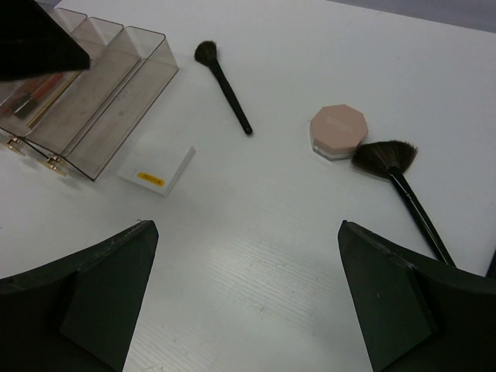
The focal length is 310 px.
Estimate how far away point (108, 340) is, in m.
0.10
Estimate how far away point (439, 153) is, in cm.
35.5
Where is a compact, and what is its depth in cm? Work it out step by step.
Pixel: (337, 131)
Endpoints: (319, 154), (353, 109)
Size in the image = √((353 - 319)² + (154 - 109)²) = 56 px
Physical size ≈ 6.8 cm
Distance = focal length × physical size / size in the image = 310 × 6.8 / 56 = 37.6 cm
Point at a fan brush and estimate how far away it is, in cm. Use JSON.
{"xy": [399, 175], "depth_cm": 33.9}
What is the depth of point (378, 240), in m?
0.11
